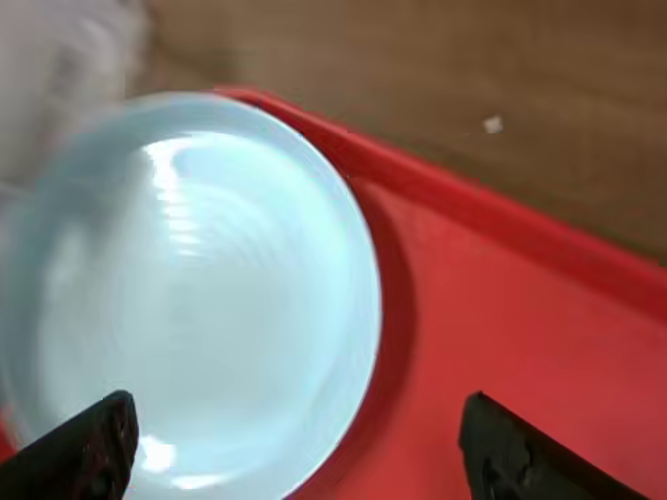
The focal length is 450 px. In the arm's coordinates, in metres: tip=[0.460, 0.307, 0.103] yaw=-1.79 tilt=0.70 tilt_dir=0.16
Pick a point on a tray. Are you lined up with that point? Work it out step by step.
Tray: pixel (535, 318)
Where the gripper would land if it went straight down: (369, 381)
Offset right in the picture: about 0.067 m
Offset up in the picture: about 0.025 m
Picture right, in the arm's axes = (cos(yaw), sin(yaw)) = (cos(-1.79), sin(-1.79)) = (-0.217, -0.976)
Picture up, in the arm's axes = (-sin(yaw), cos(yaw)) = (0.976, -0.217)
Move = offset right * picture right + offset up * picture up = 0.067 * (-0.217, -0.976) + 0.025 * (0.976, -0.217) = (0.010, -0.071) m
Goal = tip + move = (0.460, 0.307) + (0.010, -0.071) = (0.470, 0.236) m
Distance to move = sqrt(0.010^2 + (-0.071)^2) = 0.072 m
Lined up (within 0.02 m)? 0.072 >= 0.02, so no
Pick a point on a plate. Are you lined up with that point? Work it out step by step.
Plate: pixel (186, 279)
Where the gripper would land if it went straight down: (369, 381)
Offset right in the picture: about -0.094 m
Offset up in the picture: about 0.048 m
Picture right, in the arm's axes = (cos(yaw), sin(yaw)) = (cos(-1.79), sin(-1.79)) = (-0.217, -0.976)
Picture up, in the arm's axes = (-sin(yaw), cos(yaw)) = (0.976, -0.217)
Move = offset right * picture right + offset up * picture up = -0.094 * (-0.217, -0.976) + 0.048 * (0.976, -0.217) = (0.067, 0.081) m
Goal = tip + move = (0.460, 0.307) + (0.067, 0.081) = (0.527, 0.388) m
Distance to move = sqrt(0.067^2 + 0.081^2) = 0.105 m
Lined up (within 0.02 m)? 0.105 >= 0.02, so no
